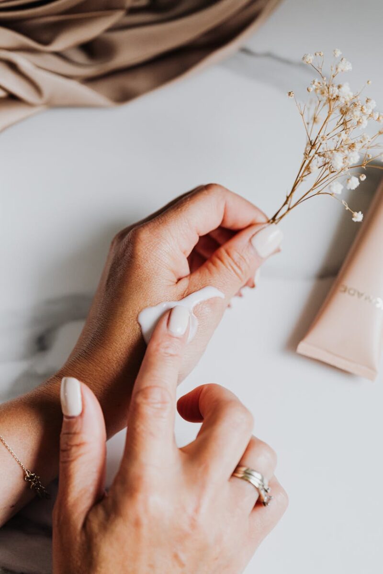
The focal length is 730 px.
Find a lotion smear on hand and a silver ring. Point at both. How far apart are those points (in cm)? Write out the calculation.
Lotion smear on hand: at (162, 307), depth ~ 34.2 cm
Silver ring: at (255, 482), depth ~ 31.0 cm
Gap across the image ~ 8.3 cm
Depth gap = 34.2 - 31.0 = 3.2 cm
Total distance = sqrt(gap across the image**2 + depth gap**2) = sqrt(8.3**2 + 3.2**2) = 8.9 cm
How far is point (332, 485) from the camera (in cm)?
38.1
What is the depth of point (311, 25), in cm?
42.9
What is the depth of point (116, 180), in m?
0.425
